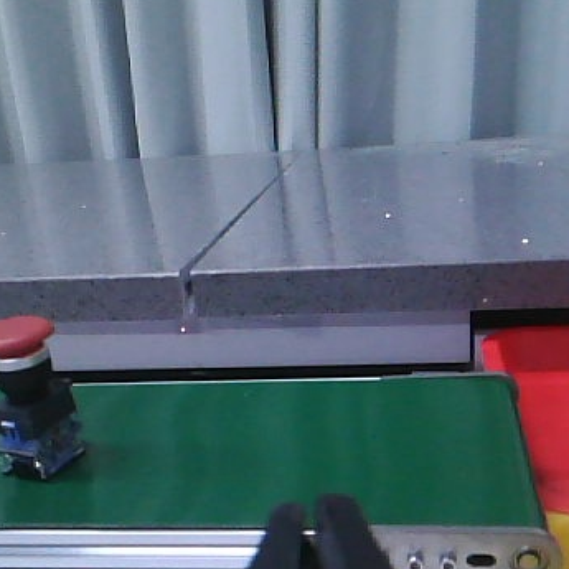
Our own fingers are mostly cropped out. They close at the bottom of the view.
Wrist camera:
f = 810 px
For alignment with the red button, is a left correction of the hand required? (Y/N)
Answer: Y
How far ahead of the fingertips is the red button, measured along the gripper's pointing direction? Tell me briefly.
Answer: 27.7 cm in the pointing direction.
